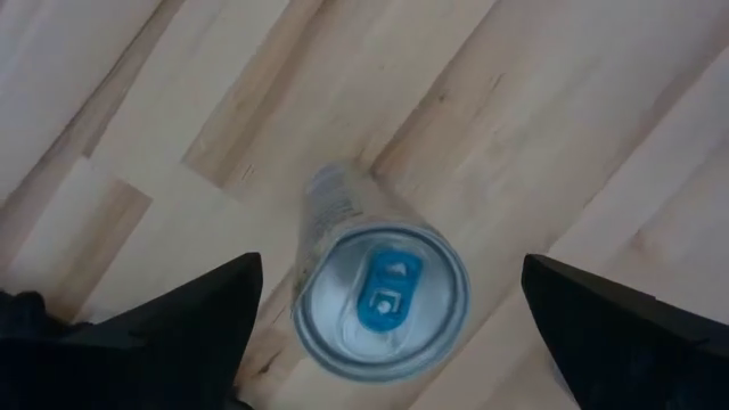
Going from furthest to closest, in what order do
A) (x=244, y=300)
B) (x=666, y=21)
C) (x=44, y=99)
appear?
(x=666, y=21) → (x=44, y=99) → (x=244, y=300)

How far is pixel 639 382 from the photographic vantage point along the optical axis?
70mm

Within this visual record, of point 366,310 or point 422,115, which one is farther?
point 422,115

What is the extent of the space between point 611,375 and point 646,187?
9.44 inches

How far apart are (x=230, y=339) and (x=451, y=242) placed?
0.190m

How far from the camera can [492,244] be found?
0.255m

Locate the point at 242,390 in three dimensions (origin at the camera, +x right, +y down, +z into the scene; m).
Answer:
(-0.089, 0.128, 0.259)

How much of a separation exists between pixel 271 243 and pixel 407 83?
13.0 centimetres

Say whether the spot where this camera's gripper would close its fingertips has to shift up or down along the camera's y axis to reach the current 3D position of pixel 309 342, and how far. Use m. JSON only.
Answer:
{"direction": "down", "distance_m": 0.019}

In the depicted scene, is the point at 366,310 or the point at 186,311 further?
the point at 366,310

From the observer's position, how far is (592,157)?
0.248 meters

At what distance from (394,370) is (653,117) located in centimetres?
25.5

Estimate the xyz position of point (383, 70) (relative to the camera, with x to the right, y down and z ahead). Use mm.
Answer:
(10, -83, 219)

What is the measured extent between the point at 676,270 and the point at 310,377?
0.288m

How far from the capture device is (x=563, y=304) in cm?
9.0

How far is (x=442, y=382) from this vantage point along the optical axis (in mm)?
278

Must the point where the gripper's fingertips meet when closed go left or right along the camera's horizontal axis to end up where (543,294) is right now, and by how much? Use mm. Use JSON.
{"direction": "right", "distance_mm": 37}

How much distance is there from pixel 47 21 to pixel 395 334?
0.785 feet

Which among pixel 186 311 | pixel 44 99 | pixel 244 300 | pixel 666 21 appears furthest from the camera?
pixel 666 21

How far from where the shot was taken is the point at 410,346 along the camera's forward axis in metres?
0.110

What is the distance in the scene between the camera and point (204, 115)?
0.214m

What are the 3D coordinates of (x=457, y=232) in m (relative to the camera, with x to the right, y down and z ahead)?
(0.061, 0.016, 0.250)

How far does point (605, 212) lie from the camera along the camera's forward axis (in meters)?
0.260

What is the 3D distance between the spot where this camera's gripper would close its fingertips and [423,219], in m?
0.138

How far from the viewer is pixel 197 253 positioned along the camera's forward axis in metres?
0.232

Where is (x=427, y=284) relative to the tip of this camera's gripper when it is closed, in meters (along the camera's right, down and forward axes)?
(0.007, 0.003, -0.004)
